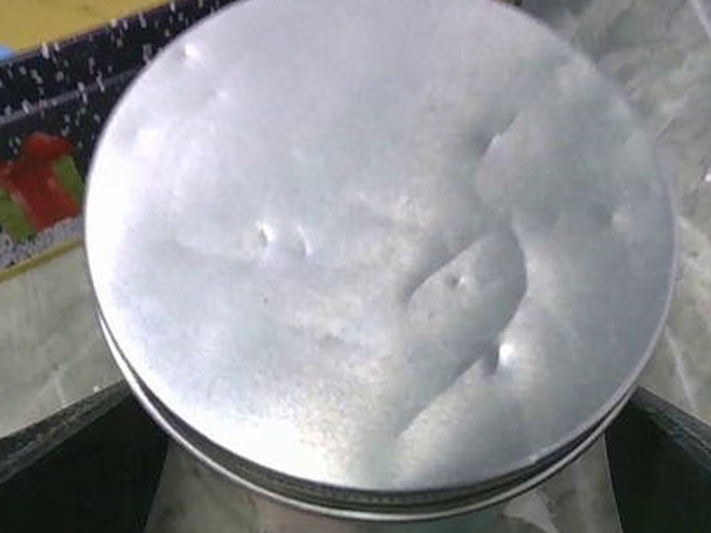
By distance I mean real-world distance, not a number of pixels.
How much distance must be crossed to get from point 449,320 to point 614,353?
0.071 ft

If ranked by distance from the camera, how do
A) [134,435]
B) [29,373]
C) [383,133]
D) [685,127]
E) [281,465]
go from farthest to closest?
[685,127] → [29,373] → [134,435] → [383,133] → [281,465]

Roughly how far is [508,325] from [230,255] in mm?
37

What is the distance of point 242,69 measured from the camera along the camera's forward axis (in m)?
0.114

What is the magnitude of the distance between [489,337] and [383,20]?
2.13 inches

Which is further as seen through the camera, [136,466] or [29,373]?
[29,373]

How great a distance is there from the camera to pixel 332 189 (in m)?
0.104

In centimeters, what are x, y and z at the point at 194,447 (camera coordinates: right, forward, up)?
(-2.0, 9.5, -2.2)

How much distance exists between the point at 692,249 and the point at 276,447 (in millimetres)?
133

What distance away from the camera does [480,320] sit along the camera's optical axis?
0.316ft

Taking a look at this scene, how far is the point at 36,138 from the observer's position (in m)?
0.145

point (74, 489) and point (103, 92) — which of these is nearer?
point (74, 489)

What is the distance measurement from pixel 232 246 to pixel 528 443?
0.147ft

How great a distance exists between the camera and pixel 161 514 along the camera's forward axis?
0.150 meters

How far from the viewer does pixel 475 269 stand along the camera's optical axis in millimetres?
100

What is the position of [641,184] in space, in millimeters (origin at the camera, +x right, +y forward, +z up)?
(41, 107, 12)

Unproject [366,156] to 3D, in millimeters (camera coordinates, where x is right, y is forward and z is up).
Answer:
(2, 107, 15)

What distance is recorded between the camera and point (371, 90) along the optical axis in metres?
0.113

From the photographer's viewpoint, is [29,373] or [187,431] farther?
[29,373]

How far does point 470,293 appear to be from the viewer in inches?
3.86

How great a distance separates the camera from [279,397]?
91mm

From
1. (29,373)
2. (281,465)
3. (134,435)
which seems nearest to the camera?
(281,465)

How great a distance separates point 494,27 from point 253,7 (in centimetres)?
3.7
